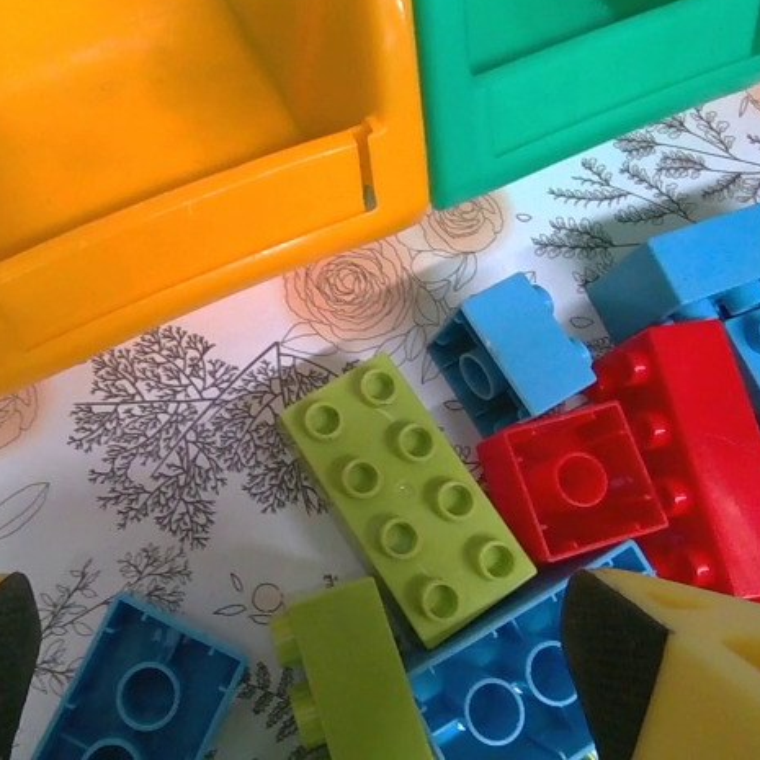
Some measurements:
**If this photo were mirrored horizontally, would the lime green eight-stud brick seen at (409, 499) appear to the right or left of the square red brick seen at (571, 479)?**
right

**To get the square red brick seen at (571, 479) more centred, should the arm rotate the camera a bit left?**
no

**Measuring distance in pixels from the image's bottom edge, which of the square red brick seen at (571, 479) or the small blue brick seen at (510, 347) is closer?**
the square red brick

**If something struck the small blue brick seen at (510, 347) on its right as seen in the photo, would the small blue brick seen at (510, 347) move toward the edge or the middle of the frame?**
the middle

